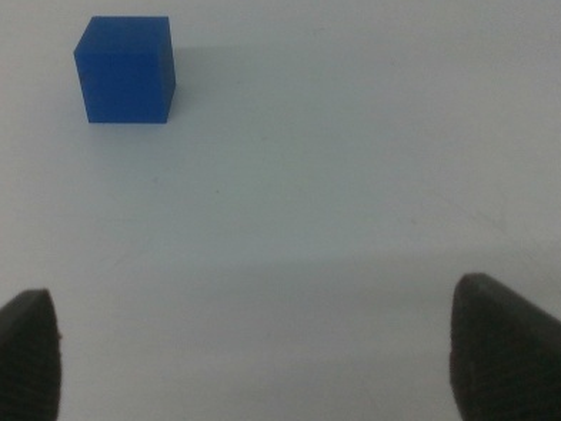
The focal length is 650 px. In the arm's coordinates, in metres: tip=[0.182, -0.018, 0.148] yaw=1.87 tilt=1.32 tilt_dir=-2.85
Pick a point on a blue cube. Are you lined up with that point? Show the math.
Blue cube: at (127, 67)
Spot straight below the gripper: below the picture
Offset right in the picture ~ -0.067 m
Offset up in the picture ~ 0.255 m
Picture right, in the arm's axes = (cos(yaw), sin(yaw)) = (cos(1.87), sin(1.87)) = (-0.295, 0.956)
Picture up, in the arm's axes = (-sin(yaw), cos(yaw)) = (-0.956, -0.295)
Move = offset right * picture right + offset up * picture up = -0.067 * (-0.295, 0.956) + 0.255 * (-0.956, -0.295) = (-0.224, -0.139) m
Target = tip + move = (0.182, -0.018) + (-0.224, -0.139) = (-0.042, -0.157) m
Length of the move = sqrt((-0.224)**2 + (-0.139)**2) = 0.264 m
Lined up (within 0.02 m)? 0.264 >= 0.02, so no
